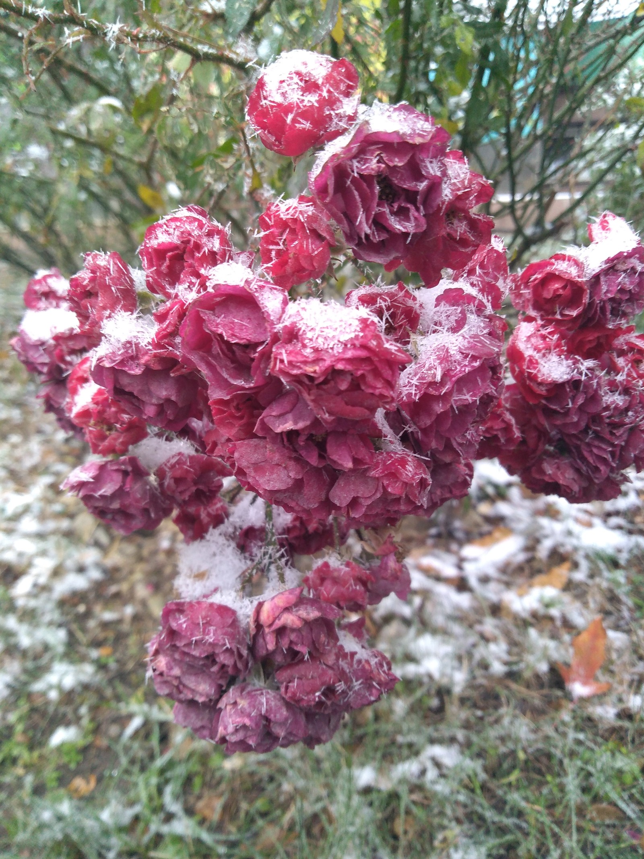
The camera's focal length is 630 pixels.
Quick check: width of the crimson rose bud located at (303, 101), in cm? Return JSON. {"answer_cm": 3.6}
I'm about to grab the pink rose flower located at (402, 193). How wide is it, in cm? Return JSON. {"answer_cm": 4.8}
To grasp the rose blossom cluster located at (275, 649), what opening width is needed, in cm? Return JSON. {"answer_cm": 8.9}
